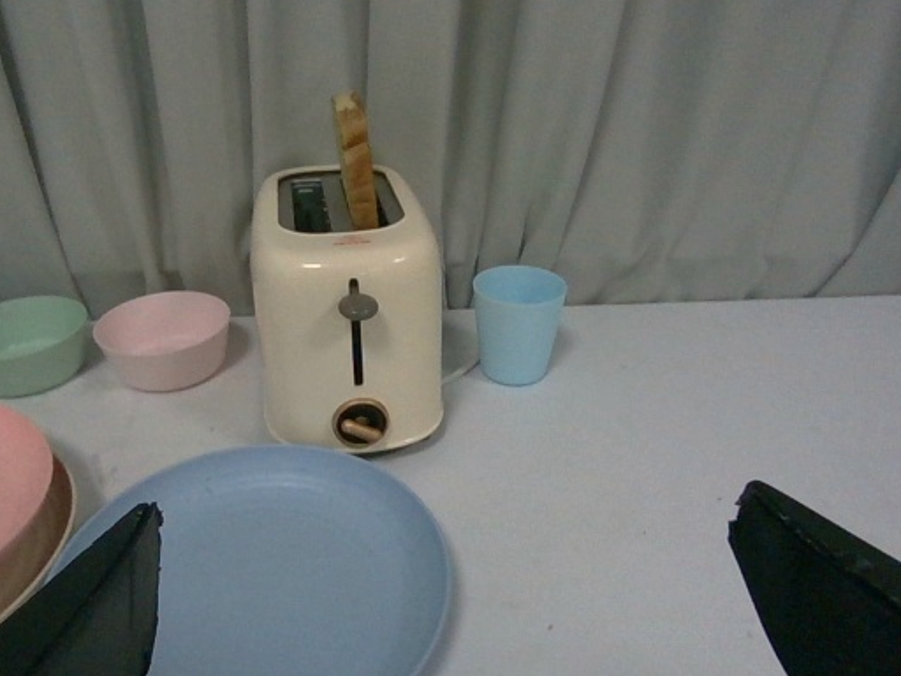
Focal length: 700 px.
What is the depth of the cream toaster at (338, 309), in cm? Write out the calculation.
Physical size ≈ 12.4 cm
Edges: (255, 314), (440, 304)
Size in the image = sqrt((440 - 255)^2 + (314 - 304)^2) = 185 px
Depth = focal length * physical size / size in the image = 700 * 12.4 / 185 = 46.9 cm
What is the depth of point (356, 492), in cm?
47.0
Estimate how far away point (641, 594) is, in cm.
40.7
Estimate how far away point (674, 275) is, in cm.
70.4
